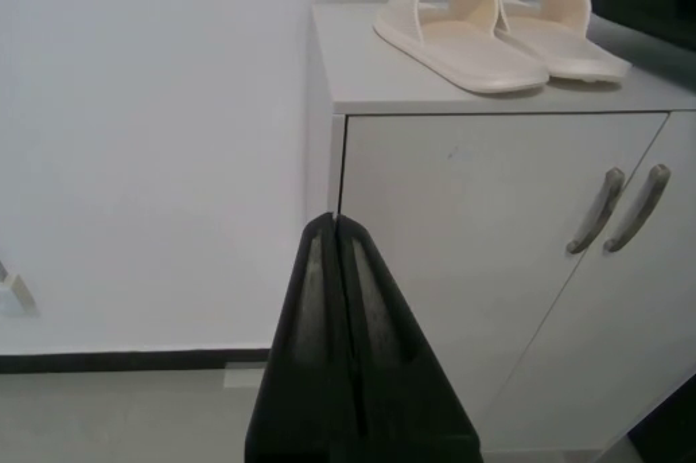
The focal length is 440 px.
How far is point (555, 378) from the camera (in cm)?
48.7
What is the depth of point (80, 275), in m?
0.659
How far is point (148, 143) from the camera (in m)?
0.530
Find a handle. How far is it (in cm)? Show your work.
Pixel: (660, 172)
Opposite edges: (613, 252), (667, 167)
Apparent size = sqrt((667 - 613)^2 + (252 - 167)^2) = 101 px
Physical size: about 7.6 cm
Depth = focal length * physical size / apparent size = 440 * 7.6 / 101 = 33.1 cm
